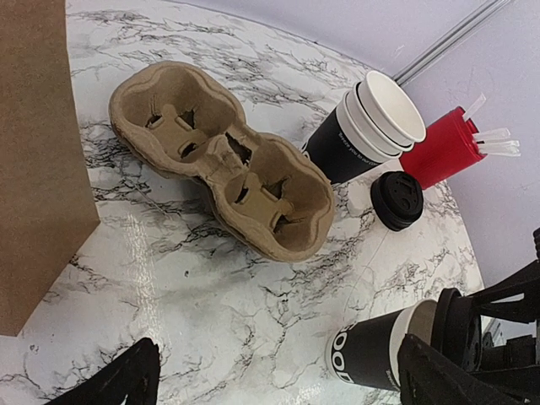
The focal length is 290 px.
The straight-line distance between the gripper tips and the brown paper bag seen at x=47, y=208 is 12.6 centimeters.
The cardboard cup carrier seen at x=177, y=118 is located 23.4 centimeters from the end effector's fingertips.
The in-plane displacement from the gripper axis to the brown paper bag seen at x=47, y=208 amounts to 11.3 centimeters left and 4.1 centimeters up.
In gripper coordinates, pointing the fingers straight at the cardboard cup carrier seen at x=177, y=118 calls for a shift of 9.6 centimeters left and 5.9 centimeters up.
